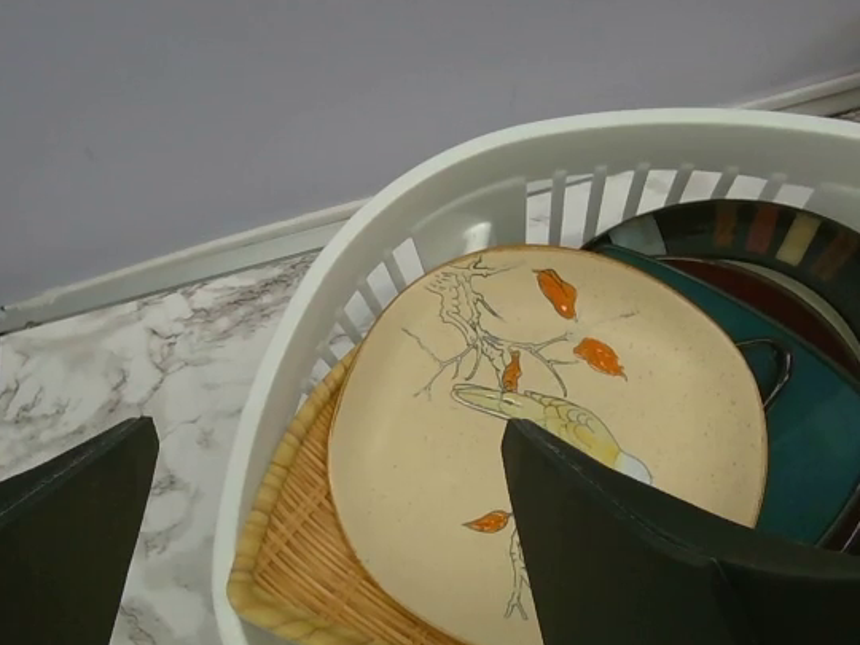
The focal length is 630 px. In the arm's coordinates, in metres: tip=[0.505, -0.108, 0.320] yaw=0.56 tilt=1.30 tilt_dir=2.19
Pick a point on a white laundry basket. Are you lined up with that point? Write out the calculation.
White laundry basket: at (558, 180)
Where the gripper would land if lowered straight down: (411, 533)
Error right in the picture: about 0.091 m
Error up in the picture: about 0.188 m
Picture right, in the arm's axes = (cos(yaw), sin(yaw)) = (cos(0.56), sin(0.56)) = (0.847, 0.531)
Picture up, in the arm's axes = (-sin(yaw), cos(yaw)) = (-0.531, 0.847)
Move = error right * picture right + error up * picture up = 0.091 * (0.847, 0.531) + 0.188 * (-0.531, 0.847) = (-0.023, 0.208) m
Goal = tip + move = (0.505, -0.108) + (-0.023, 0.208) = (0.482, 0.100) m
Distance to move = sqrt((-0.023)^2 + 0.208^2) = 0.209 m
Lined up (within 0.02 m)? 0.209 >= 0.02, so no
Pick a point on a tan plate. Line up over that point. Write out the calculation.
Tan plate: at (558, 338)
Where the gripper would land if lowered straight down: (411, 533)
Error right in the picture: about 0.080 m
Error up in the picture: about 0.096 m
Picture right, in the arm's axes = (cos(yaw), sin(yaw)) = (cos(0.56), sin(0.56)) = (0.847, 0.531)
Picture up, in the arm's axes = (-sin(yaw), cos(yaw)) = (-0.531, 0.847)
Move = error right * picture right + error up * picture up = 0.080 * (0.847, 0.531) + 0.096 * (-0.531, 0.847) = (0.017, 0.124) m
Goal = tip + move = (0.505, -0.108) + (0.017, 0.124) = (0.522, 0.016) m
Distance to move = sqrt(0.017^2 + 0.124^2) = 0.125 m
Already lined up (within 0.02 m)? 0.125 >= 0.02, so no
